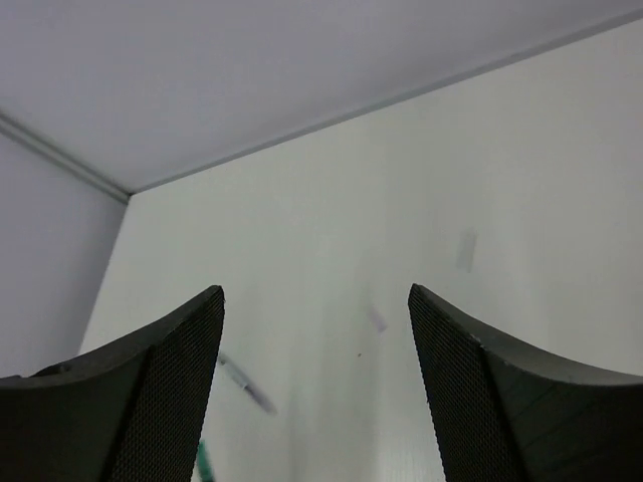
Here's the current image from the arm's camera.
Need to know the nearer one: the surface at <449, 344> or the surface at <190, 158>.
The surface at <449, 344>.

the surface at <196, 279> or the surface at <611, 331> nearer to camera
The surface at <611, 331>.

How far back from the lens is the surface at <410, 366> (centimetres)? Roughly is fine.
~39 cm.

